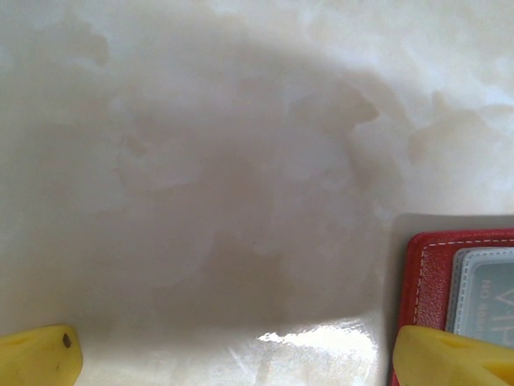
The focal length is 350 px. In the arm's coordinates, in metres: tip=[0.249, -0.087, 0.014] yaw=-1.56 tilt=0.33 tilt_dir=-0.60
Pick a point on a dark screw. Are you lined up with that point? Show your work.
Dark screw: pixel (66, 338)
Where the gripper would land: (232, 331)
Gap right in the picture ~ -0.044 m
Gap up in the picture ~ 0.002 m
Picture right, in the arm's axes = (cos(yaw), sin(yaw)) = (cos(-1.56), sin(-1.56)) = (0.011, -1.000)
Picture up, in the arm's axes = (-sin(yaw), cos(yaw)) = (1.000, 0.011)
Move = gap right * picture right + gap up * picture up = -0.044 * (0.011, -1.000) + 0.002 * (1.000, 0.011) = (0.002, 0.044) m
Target = tip + move = (0.249, -0.087) + (0.002, 0.044) = (0.251, -0.043) m
Distance to move = sqrt(0.002**2 + 0.044**2) = 0.044 m
Lined up (within 0.02 m)? 0.044 >= 0.02, so no
